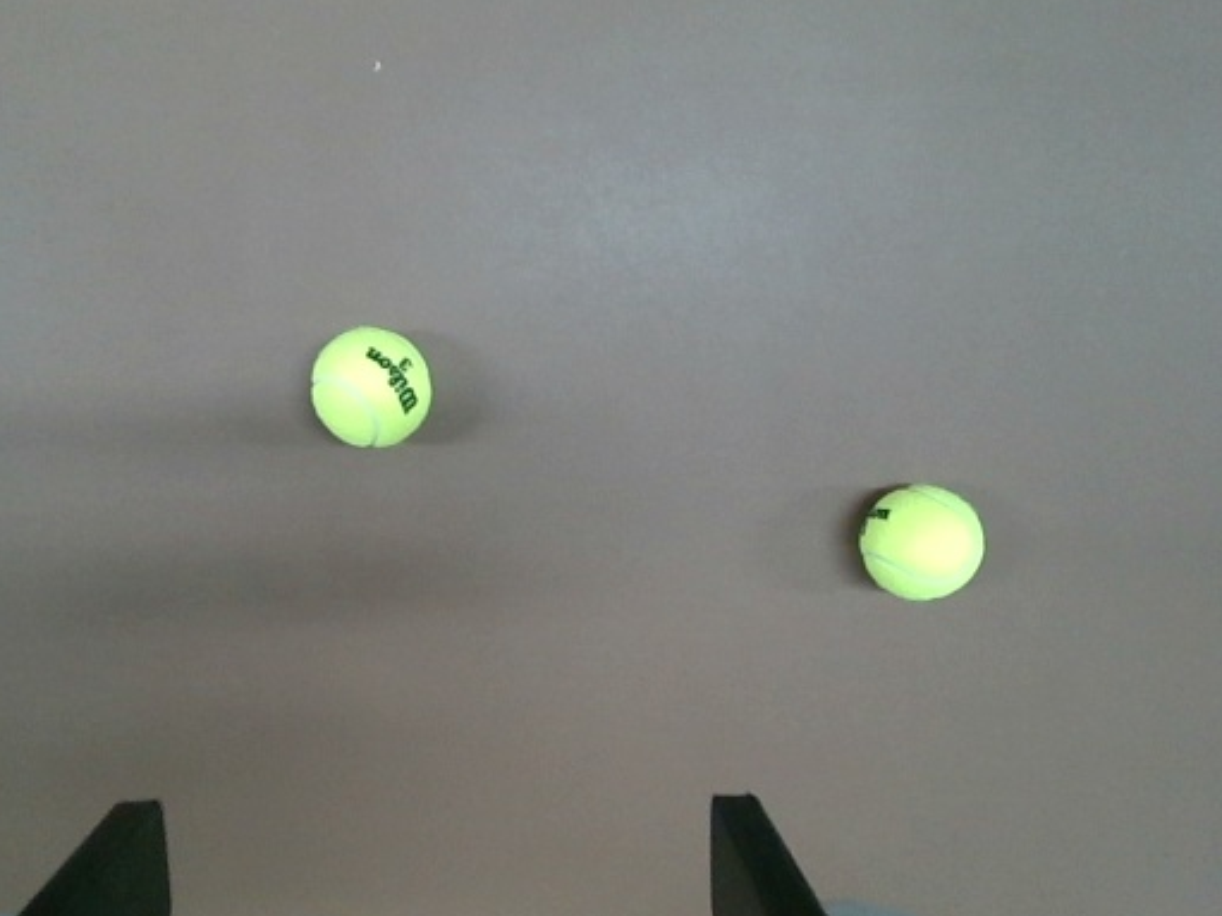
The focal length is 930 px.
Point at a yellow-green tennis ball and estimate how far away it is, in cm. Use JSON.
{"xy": [369, 391], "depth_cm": 50.4}
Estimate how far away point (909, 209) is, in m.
0.545
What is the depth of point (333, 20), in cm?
52.5
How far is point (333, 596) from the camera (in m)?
0.591
